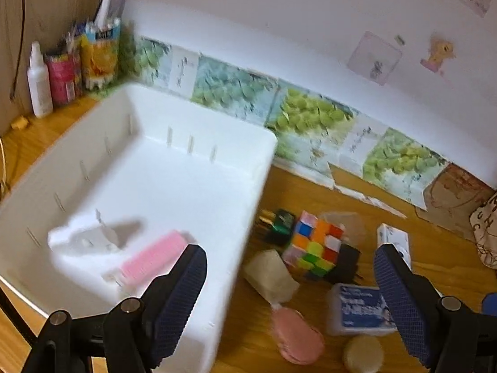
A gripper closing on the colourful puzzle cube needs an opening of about 2.2 inches.
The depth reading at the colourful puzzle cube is 11.4 inches.
